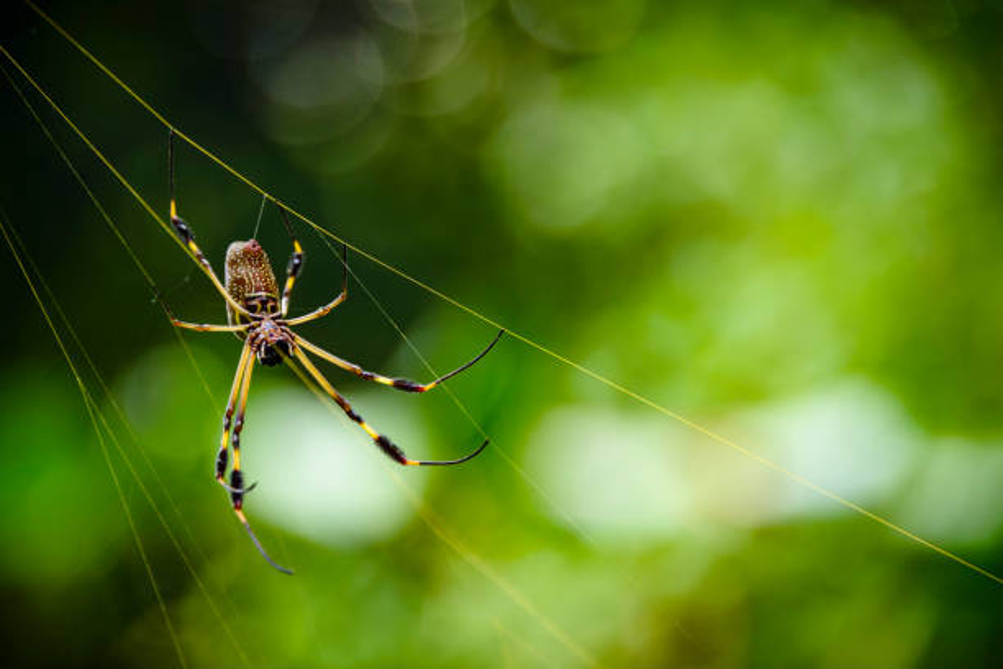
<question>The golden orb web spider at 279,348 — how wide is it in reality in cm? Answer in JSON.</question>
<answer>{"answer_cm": 9.2}</answer>
